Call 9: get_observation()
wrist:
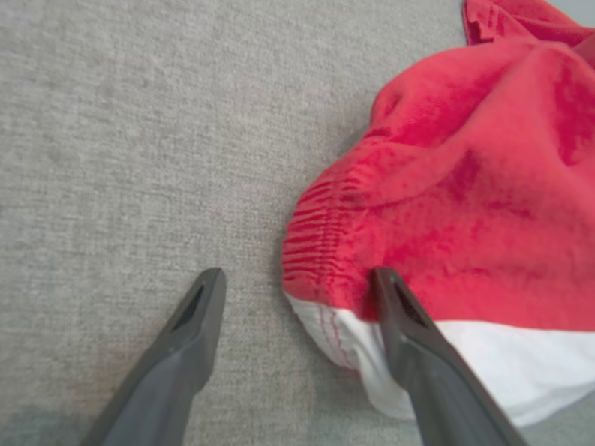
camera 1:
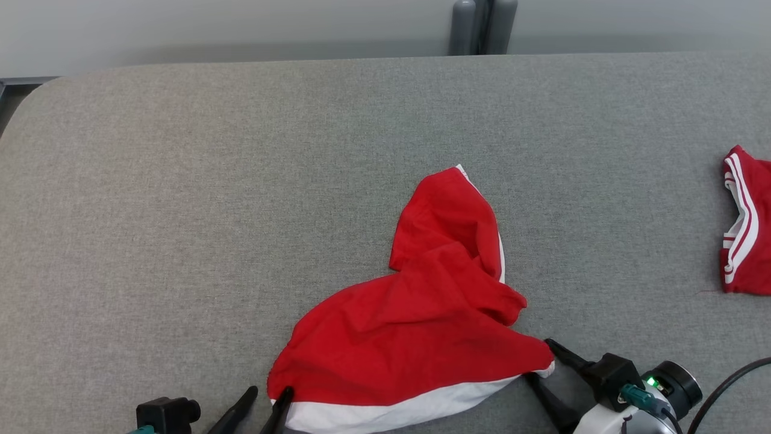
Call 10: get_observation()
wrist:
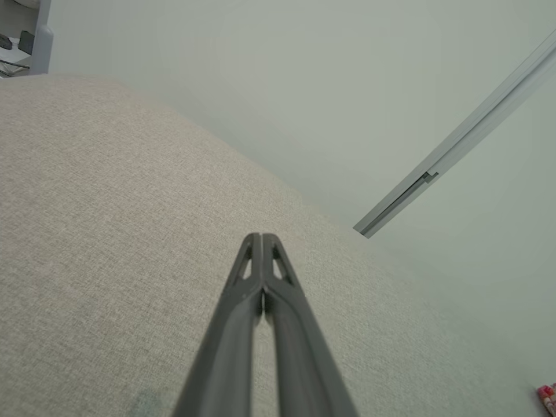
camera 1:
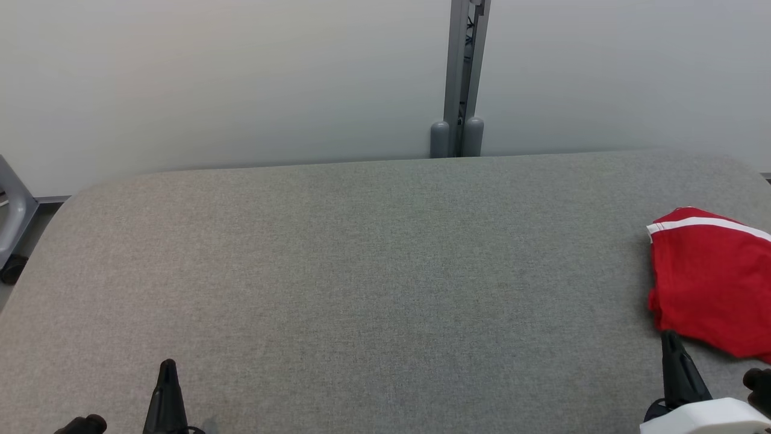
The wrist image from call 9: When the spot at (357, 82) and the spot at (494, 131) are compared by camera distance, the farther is the spot at (357, 82).
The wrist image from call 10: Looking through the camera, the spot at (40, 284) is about 15.9 centimeters away.
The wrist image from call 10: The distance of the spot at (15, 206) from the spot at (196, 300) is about 14.2 centimeters.
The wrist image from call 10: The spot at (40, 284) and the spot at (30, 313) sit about 1.8 centimeters from each other.
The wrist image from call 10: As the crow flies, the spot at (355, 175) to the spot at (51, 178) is 70.9 centimeters.
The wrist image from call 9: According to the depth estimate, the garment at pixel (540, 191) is 10.0 centimeters from the camera.
